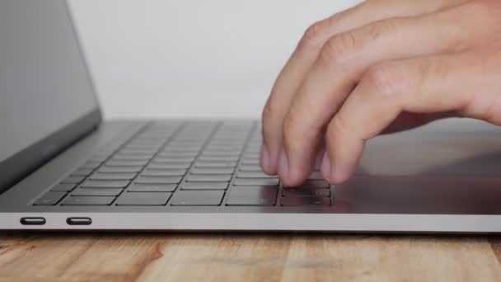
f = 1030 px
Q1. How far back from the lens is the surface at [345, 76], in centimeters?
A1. Estimated at 33.8 centimeters.

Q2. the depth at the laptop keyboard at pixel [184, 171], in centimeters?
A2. The laptop keyboard at pixel [184, 171] sits about 37.1 centimeters away.

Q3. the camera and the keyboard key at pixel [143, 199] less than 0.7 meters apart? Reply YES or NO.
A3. YES

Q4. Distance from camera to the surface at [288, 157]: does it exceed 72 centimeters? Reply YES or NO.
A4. NO

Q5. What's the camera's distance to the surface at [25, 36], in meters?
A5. 0.422 meters, roughly.

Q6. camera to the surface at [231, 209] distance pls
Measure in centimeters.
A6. About 32.0 centimeters from the camera.

